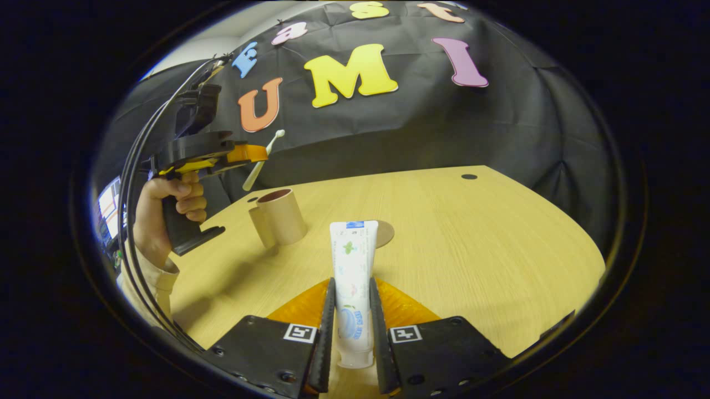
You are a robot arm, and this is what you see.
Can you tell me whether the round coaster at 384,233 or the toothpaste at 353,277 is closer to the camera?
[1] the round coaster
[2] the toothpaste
[2]
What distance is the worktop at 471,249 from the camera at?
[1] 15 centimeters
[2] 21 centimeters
[2]
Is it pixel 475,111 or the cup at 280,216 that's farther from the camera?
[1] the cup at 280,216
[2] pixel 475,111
[2]
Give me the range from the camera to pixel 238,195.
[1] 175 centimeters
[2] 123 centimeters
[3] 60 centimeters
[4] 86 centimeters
[4]
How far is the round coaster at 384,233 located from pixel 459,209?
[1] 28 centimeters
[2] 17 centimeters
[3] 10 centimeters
[2]
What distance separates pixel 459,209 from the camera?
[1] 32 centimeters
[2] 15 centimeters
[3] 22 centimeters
[1]
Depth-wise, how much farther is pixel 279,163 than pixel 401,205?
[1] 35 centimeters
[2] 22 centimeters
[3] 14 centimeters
[1]
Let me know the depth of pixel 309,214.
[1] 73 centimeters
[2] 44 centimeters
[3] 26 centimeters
[2]
